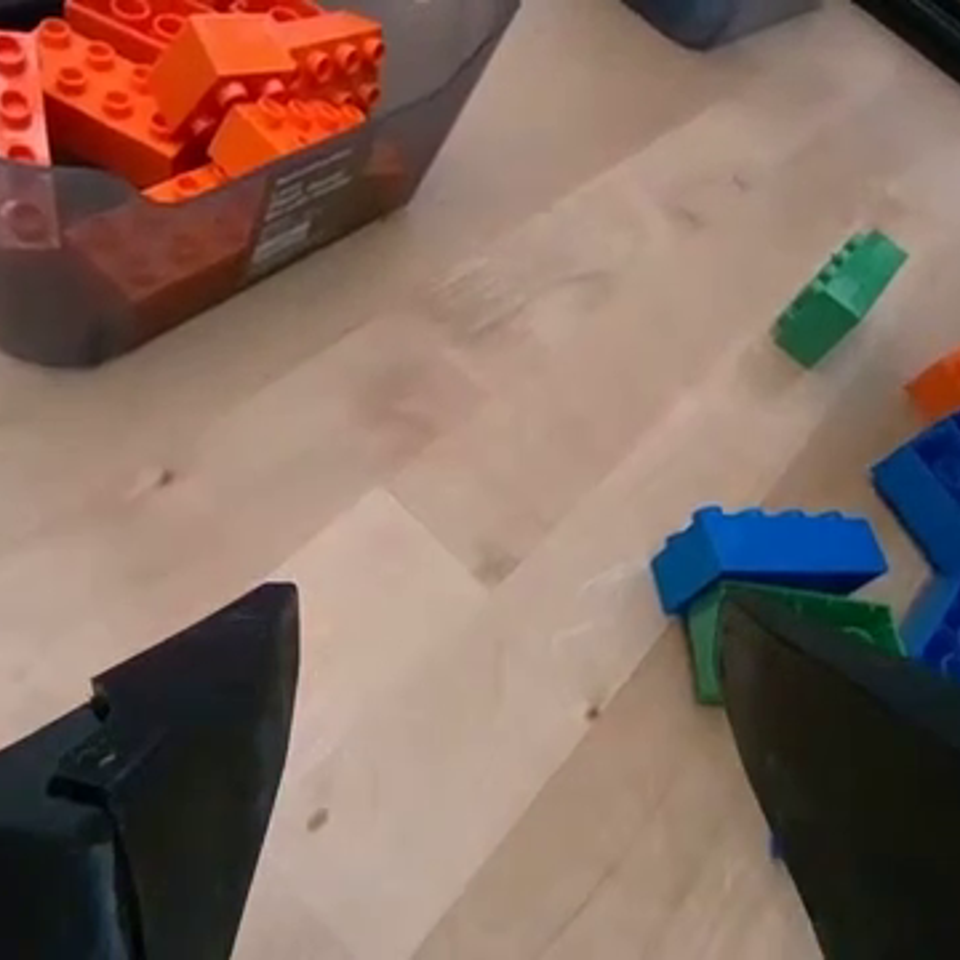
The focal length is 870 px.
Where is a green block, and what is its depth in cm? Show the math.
Pixel: (825, 316)
Edges: (788, 354), (889, 240)
Size in the image = sqrt((889 - 788)**2 + (354 - 240)**2) = 152 px
Physical size ~ 6.6 cm
Depth = focal length * physical size / size in the image = 870 * 6.6 / 152 = 37.8 cm
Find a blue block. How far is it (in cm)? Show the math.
Pixel: (812, 550)
Edges: (651, 566), (873, 538)
Size in the image = sqrt((873 - 651)**2 + (566 - 538)**2) = 224 px
Physical size ~ 7.2 cm
Depth = focal length * physical size / size in the image = 870 * 7.2 / 224 = 28.0 cm
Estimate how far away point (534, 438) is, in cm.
29.9
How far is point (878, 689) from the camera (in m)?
0.076
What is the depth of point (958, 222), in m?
0.469
